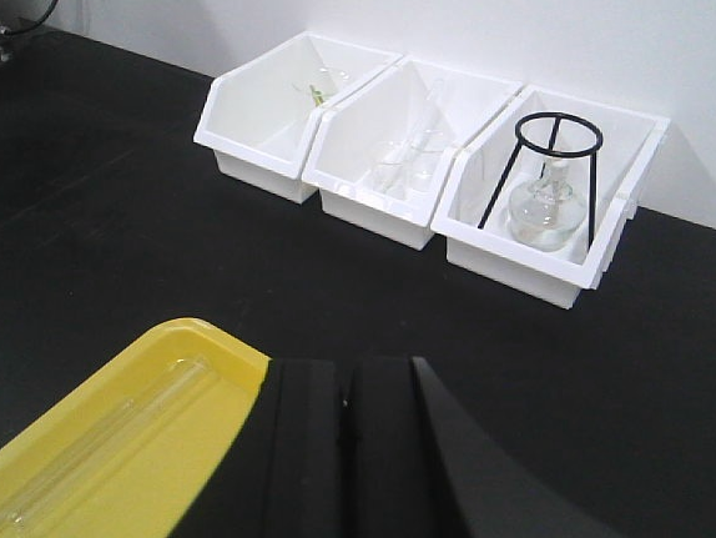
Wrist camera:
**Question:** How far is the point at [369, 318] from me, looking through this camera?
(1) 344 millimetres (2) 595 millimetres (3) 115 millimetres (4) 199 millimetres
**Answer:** 2

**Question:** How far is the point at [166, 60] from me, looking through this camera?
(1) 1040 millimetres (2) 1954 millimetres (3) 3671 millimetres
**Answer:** 1

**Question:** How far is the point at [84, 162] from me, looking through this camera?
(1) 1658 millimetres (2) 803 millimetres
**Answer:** 2

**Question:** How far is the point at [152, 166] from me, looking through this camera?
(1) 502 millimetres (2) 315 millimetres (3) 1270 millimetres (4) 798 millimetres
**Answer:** 4

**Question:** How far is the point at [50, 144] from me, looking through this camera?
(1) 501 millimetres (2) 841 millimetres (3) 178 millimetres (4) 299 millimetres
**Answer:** 2

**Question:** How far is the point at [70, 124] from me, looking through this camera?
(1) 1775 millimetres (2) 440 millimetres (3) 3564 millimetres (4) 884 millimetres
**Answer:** 4

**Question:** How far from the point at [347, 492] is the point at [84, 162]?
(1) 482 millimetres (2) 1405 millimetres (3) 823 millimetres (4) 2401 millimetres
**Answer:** 3

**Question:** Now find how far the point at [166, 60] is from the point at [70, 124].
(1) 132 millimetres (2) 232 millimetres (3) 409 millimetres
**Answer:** 2

